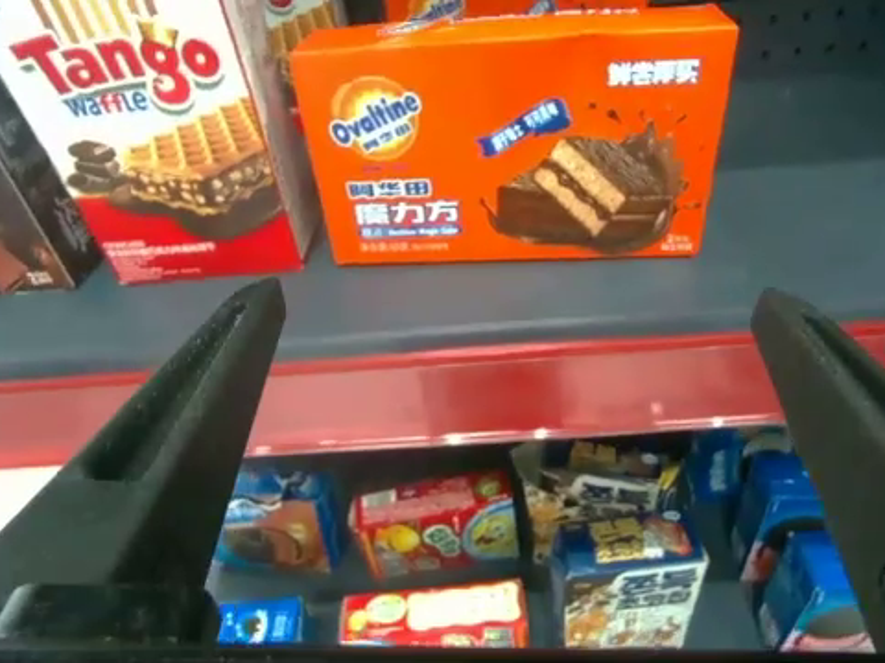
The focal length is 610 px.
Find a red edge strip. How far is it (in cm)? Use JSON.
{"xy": [583, 387], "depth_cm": 23.3}
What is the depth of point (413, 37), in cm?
22.6
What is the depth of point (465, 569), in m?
0.563
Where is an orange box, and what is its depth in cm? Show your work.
Position in the image: (513, 135)
Edges: (311, 149), (719, 129)
Size in pixels = sqrt((719 - 311)^2 + (149 - 129)^2) = 408 px
Actual size: about 16.2 cm
Depth = focal length * actual size / size in pixels = 610 * 16.2 / 408 = 24.2 cm
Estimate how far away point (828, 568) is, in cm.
42.6
